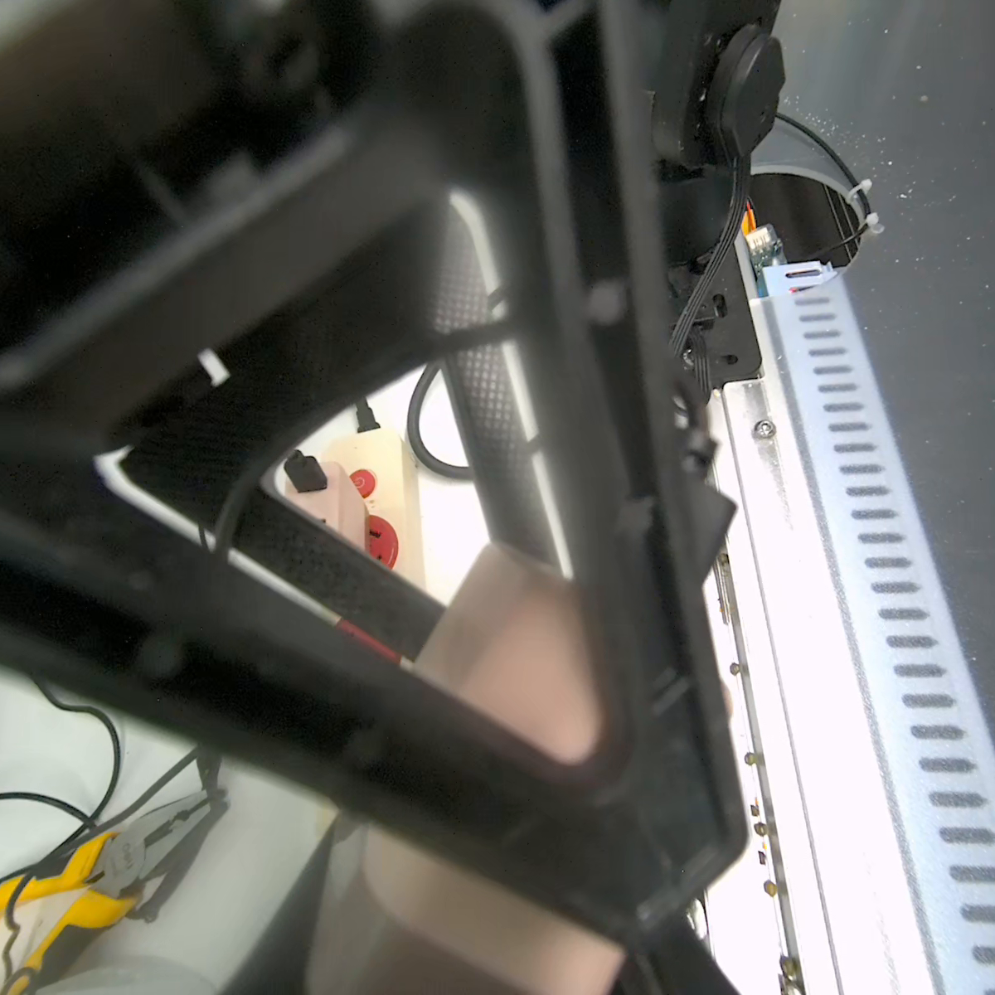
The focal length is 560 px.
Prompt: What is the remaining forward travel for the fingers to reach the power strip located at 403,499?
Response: 8.3 inches

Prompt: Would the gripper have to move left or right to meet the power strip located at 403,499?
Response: Left

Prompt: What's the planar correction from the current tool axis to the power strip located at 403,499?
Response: Left: 1.5 inches and down: 2.1 inches

